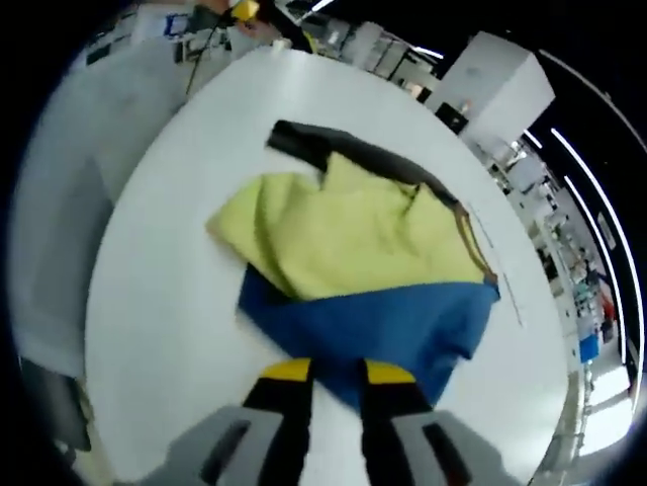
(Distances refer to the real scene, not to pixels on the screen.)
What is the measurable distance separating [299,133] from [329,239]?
17.8cm

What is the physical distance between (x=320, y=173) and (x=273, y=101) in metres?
0.222

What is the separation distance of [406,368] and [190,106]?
0.448 m

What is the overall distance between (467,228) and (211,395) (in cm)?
40.3

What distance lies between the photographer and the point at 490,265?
30.4 centimetres

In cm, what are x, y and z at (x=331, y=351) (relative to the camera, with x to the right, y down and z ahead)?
(-0.2, 5.5, 11.8)

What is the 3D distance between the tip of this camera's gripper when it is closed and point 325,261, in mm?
57

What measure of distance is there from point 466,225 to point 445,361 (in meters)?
0.255

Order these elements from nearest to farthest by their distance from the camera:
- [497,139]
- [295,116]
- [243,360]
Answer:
[243,360] → [295,116] → [497,139]

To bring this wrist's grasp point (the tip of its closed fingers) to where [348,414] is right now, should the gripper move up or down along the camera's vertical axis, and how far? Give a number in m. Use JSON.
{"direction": "down", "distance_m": 0.053}

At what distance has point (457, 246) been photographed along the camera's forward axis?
0.881 feet

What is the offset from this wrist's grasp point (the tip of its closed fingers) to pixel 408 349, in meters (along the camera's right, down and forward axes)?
(0.045, 0.012, 0.014)

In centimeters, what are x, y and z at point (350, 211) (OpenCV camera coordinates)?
(1.3, -3.8, 16.3)

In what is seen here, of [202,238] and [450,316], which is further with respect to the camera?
[450,316]

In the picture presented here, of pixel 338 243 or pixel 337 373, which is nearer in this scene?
pixel 337 373

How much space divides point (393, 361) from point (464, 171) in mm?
655

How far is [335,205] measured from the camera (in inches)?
6.10

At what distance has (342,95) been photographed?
1.501 feet

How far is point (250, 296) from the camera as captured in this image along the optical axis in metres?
0.133

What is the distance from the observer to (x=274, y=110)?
0.278m

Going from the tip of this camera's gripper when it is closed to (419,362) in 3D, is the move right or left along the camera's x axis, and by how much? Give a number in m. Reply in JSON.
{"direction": "right", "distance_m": 0.060}

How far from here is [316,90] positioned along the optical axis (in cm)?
41.1

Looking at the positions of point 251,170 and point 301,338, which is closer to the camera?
point 301,338

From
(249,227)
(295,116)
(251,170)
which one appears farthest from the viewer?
(295,116)

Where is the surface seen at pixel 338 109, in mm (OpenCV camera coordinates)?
(10, -324, 374)

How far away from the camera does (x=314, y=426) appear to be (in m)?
0.108

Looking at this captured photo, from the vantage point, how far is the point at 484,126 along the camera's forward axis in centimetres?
178.4
